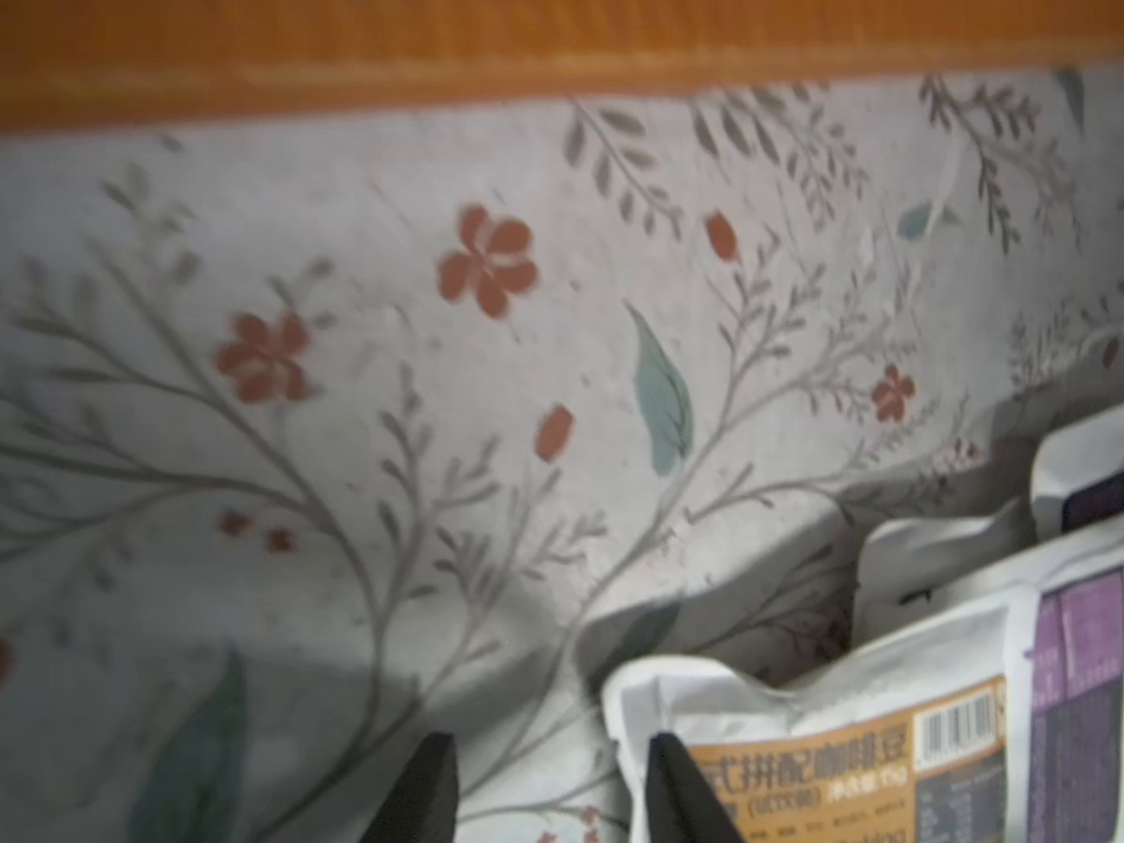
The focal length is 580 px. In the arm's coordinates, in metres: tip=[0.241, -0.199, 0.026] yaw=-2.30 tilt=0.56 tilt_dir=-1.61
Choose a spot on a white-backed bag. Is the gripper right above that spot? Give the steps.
White-backed bag: at (863, 769)
Where the gripper would land: (514, 714)
Offset right in the picture ~ 0.062 m
Offset up in the picture ~ -0.012 m
Picture right, in the arm's axes = (cos(yaw), sin(yaw)) = (cos(-2.30), sin(-2.30)) = (-0.666, -0.746)
Picture up, in the arm's axes = (-sin(yaw), cos(yaw)) = (0.746, -0.666)
Move = offset right * picture right + offset up * picture up = 0.062 * (-0.666, -0.746) + (-0.012) * (0.746, -0.666) = (-0.050, -0.038) m
New position = tip + move = (0.241, -0.199) + (-0.050, -0.038) = (0.191, -0.237) m
Distance to move = sqrt((-0.050)**2 + (-0.038)**2) = 0.063 m
Lined up (within 0.02 m)? 0.063 >= 0.02, so no
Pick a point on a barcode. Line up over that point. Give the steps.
Barcode: at (960, 726)
Where the gripper would land: (514, 714)
Offset right in the picture ~ 0.085 m
Offset up in the picture ~ -0.008 m
Picture right, in the arm's axes = (cos(yaw), sin(yaw)) = (cos(-2.30), sin(-2.30)) = (-0.666, -0.746)
Picture up, in the arm's axes = (-sin(yaw), cos(yaw)) = (0.746, -0.666)
Move = offset right * picture right + offset up * picture up = 0.085 * (-0.666, -0.746) + (-0.008) * (0.746, -0.666) = (-0.063, -0.058) m
New position = tip + move = (0.241, -0.199) + (-0.063, -0.058) = (0.178, -0.257) m
Distance to move = sqrt((-0.063)**2 + (-0.058)**2) = 0.086 m
Already lined up (within 0.02 m)? 0.086 >= 0.02, so no
